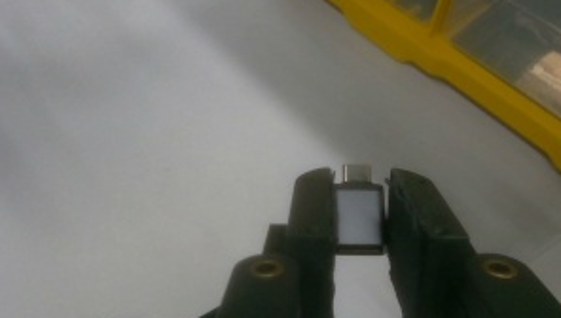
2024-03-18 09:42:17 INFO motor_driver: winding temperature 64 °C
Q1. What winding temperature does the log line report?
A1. 64 °C

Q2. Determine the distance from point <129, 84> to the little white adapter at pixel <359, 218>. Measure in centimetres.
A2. about 22.0 cm

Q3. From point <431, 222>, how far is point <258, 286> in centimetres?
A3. about 3.4 cm

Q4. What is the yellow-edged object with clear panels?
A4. It looks like a plastic case or organizer box with a yellow frame and see-through panels.

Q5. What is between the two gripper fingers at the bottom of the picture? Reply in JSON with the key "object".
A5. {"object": "small USB adapter"}

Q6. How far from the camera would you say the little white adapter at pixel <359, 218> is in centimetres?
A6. about 9.0 cm

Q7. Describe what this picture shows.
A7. A dark two-fingered gripper holds a small grey adapter with a metal plug over a pale surface, with part of a yellow-framed clear container nearby.

